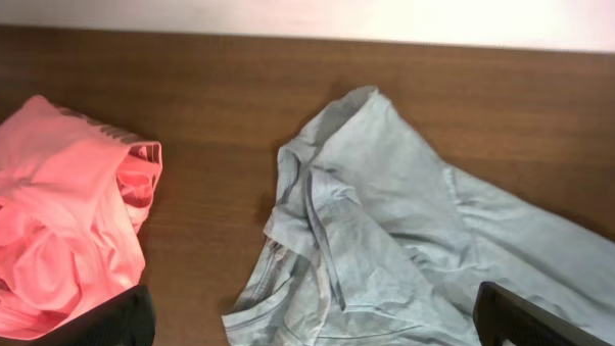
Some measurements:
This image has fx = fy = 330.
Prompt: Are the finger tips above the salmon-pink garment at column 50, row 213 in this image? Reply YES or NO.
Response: NO.

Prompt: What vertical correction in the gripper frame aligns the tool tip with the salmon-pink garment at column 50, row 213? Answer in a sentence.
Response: In the gripper's own frame, the vertical correction needed to align with the salmon-pink garment at column 50, row 213 is 9.0 cm down.

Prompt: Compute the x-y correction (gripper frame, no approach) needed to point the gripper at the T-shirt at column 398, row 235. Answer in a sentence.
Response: The alignment correction needed for the T-shirt at column 398, row 235 in the end effector's frame is 8.5 cm to the right and 12.5 cm down.

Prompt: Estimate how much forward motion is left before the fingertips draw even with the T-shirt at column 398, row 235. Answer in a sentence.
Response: Along the gripper's pointing direction, the T-shirt at column 398, row 235 lies ahead of the fingertips by 21.3 cm.

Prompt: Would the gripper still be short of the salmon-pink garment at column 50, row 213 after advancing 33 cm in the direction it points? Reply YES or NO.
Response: NO

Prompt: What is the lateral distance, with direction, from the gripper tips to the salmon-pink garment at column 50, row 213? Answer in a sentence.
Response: The left/right displacement of the salmon-pink garment at column 50, row 213 relative to the tool tip is 25.2 cm to the left.

